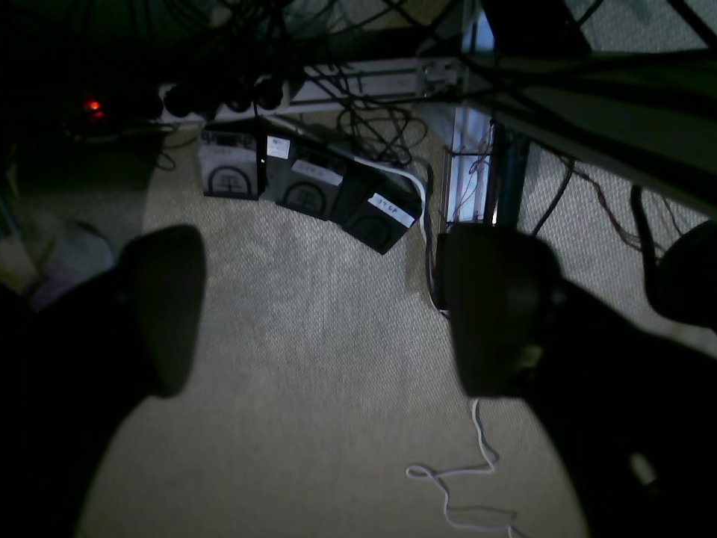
[INFO] the spot at pixel (363, 381)/the spot at pixel (252, 252) closer to camera: the spot at pixel (252, 252)
[INFO] the spot at pixel (312, 276)/the spot at pixel (279, 117) closer to camera: the spot at pixel (279, 117)
[INFO] straight-line distance the spot at pixel (312, 276) to the spot at pixel (279, 117): 31.1 cm
